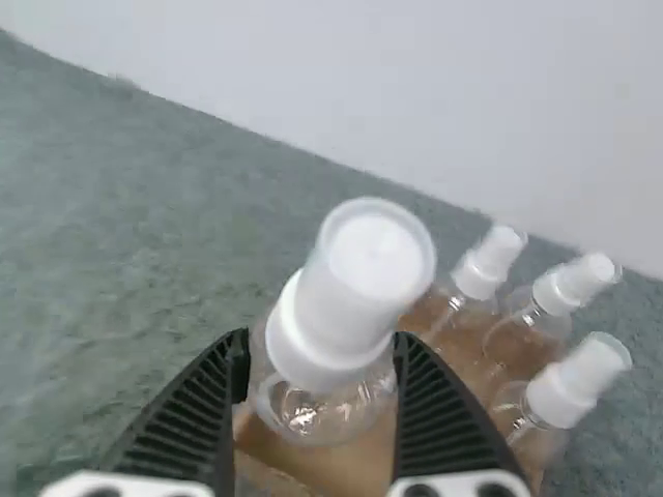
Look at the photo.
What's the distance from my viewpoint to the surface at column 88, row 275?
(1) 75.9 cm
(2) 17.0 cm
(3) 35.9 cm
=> (3) 35.9 cm
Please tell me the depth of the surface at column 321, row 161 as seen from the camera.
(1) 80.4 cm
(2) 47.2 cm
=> (2) 47.2 cm
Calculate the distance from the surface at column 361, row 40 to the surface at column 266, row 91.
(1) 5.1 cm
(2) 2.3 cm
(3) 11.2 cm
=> (3) 11.2 cm
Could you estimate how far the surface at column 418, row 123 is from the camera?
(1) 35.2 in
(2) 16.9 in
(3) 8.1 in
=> (2) 16.9 in
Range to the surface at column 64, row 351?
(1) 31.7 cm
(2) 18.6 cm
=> (1) 31.7 cm
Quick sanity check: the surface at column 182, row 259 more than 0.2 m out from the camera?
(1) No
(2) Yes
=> (2) Yes
